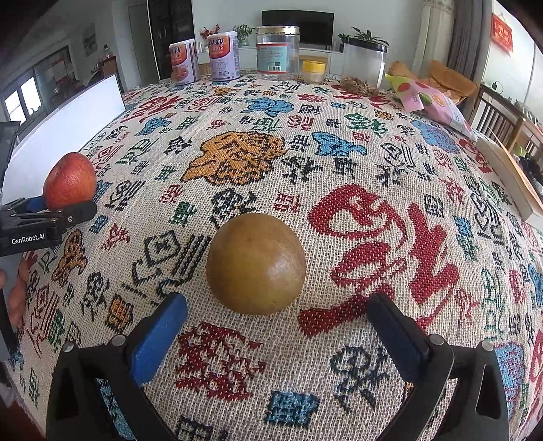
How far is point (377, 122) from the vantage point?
251 millimetres

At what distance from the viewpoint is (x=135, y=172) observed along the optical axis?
189mm

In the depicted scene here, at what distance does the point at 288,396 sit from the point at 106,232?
176mm

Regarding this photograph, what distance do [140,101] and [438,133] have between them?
2.033 ft

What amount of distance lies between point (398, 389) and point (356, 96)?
1.373 feet

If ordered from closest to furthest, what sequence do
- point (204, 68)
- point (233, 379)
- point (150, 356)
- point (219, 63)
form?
point (150, 356), point (233, 379), point (219, 63), point (204, 68)

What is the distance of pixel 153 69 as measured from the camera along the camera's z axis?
9.745ft

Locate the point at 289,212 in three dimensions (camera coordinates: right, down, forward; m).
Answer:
(0.012, -0.005, 0.148)

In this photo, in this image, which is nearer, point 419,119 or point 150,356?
point 150,356

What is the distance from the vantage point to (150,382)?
0.08m

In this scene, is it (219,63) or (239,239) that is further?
(219,63)

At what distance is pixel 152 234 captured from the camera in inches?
5.41

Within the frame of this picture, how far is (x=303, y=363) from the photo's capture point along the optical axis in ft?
0.28

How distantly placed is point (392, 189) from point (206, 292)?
0.528ft

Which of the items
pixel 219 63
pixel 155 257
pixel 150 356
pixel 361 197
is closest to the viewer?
pixel 150 356

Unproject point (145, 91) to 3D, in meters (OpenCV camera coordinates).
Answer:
(-0.369, -0.385, 0.458)

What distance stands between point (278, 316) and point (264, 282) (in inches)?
1.27

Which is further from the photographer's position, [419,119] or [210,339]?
[419,119]

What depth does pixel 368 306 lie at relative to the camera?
98 millimetres

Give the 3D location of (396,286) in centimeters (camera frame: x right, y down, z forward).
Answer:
(7.6, 3.9, 10.9)

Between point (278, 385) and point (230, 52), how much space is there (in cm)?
51.1

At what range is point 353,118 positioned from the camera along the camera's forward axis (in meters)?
0.25

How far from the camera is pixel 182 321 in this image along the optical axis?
0.10 meters
